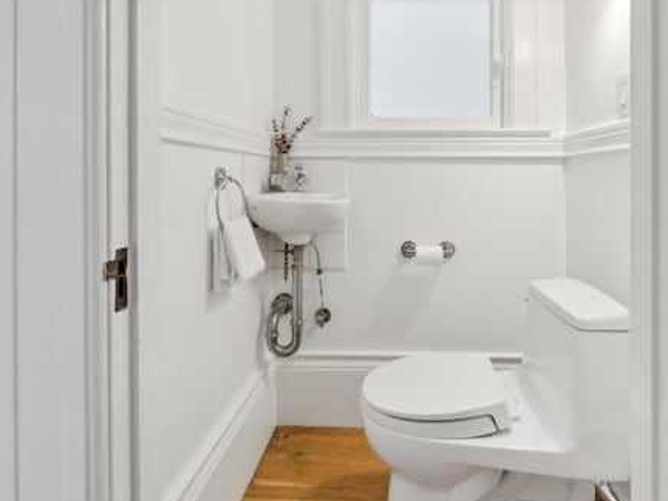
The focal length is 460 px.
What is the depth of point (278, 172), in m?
1.889
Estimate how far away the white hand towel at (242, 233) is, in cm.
132.8
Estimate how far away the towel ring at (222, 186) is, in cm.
132.5
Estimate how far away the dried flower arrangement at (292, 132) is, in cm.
191.0
